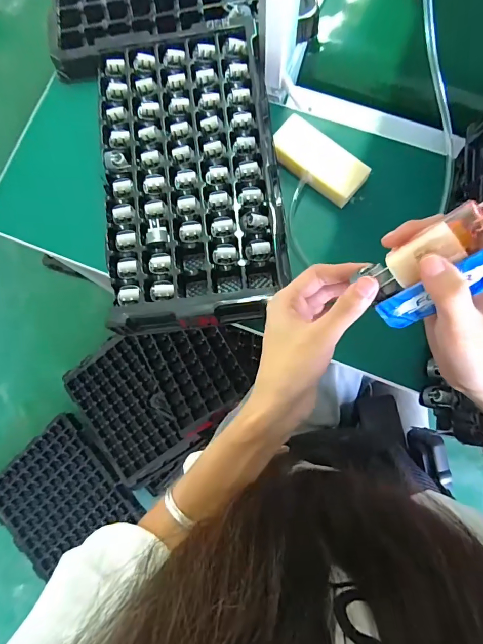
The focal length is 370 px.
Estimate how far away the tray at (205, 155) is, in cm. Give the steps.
Opposite edges: (197, 25), (217, 322)
Physical size: about 35.1 cm
Size in pixels = sqrt((217 - 197)^2 + (322 - 25)^2) = 298 px
Depth = focal length * physical size / size in pixels = 370 * 35.1 / 298 = 43.6 cm
